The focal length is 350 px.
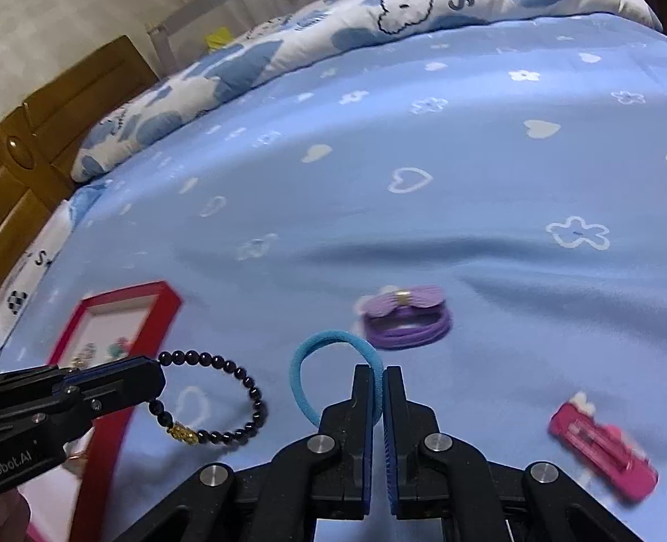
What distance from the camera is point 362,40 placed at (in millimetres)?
713

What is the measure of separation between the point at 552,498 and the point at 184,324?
0.951ft

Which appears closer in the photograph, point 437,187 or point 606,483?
point 606,483

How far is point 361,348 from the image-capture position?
0.420ft

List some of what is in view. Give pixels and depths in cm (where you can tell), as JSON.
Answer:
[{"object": "blue hair tie", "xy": [327, 367]}, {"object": "pink hair clip", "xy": [602, 448], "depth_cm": 9.4}]

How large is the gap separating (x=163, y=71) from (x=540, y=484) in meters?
2.13

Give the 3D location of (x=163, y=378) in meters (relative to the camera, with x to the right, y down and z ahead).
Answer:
(-0.085, 0.051, 0.149)

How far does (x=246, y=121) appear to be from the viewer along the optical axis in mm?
625

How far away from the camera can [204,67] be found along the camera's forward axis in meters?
0.94

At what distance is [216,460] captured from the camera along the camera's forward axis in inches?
6.99

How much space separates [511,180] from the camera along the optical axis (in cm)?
23.1

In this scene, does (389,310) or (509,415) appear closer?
(509,415)

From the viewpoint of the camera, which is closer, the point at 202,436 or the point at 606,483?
the point at 606,483

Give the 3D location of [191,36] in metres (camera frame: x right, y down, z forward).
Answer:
(-0.768, -1.206, 1.377)

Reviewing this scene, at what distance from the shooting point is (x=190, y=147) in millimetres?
695

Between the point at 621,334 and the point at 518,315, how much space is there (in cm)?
5.8

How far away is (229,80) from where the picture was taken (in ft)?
2.76

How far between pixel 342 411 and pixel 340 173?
0.28m
